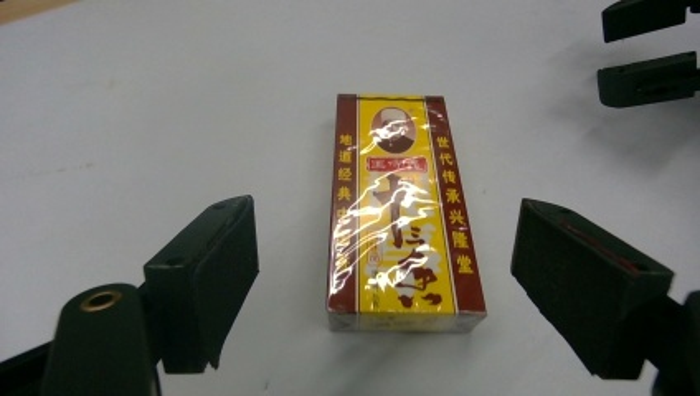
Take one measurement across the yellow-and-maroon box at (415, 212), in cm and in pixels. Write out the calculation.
Physical size ≈ 7.6 cm
Edge pixels: (332, 212), (466, 212)
Apparent size = 466 - 332 = 134 px
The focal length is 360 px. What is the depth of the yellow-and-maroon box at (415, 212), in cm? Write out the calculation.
Distance = focal length × physical size / apparent size = 360 × 7.6 / 134 = 20.4 cm
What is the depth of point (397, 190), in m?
0.212
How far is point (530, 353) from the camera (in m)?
0.195
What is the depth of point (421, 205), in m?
0.206
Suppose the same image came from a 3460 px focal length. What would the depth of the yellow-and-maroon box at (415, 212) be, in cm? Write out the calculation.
Distance = focal length × physical size / apparent size = 3460 × 7.6 / 134 = 196.2 cm
